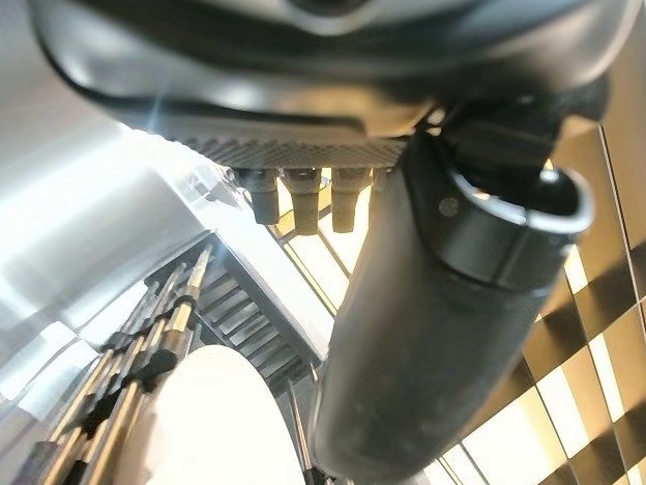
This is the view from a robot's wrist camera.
> For the log: distance between the surface at x=124, y=62 and the surface at x=401, y=95? Answer in inches. Answer in JSON.
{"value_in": 1.7}
> How far away does the surface at x=398, y=436 sit from the point where this was shot? Answer in inches. Answer in JSON.
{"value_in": 2.7}
> ok so the surface at x=340, y=460 and the surface at x=28, y=46, which one is further away from the camera in this shot
Answer in JSON.
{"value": "surface at x=28, y=46"}
> Depth estimate for the surface at x=383, y=325, please. Answer in inches. Answer in JSON.
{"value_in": 2.4}
> Estimate depth: the surface at x=429, y=361. Answer in inches. Answer in JSON.
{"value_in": 2.3}
